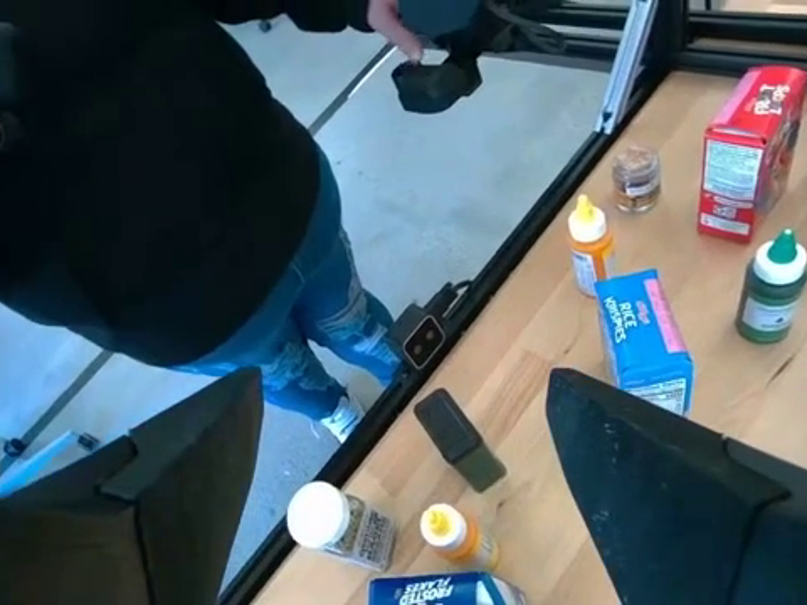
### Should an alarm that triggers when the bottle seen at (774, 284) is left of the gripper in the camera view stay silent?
yes

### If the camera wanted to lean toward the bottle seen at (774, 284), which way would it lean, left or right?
right

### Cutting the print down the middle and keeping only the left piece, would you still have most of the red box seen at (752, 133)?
no

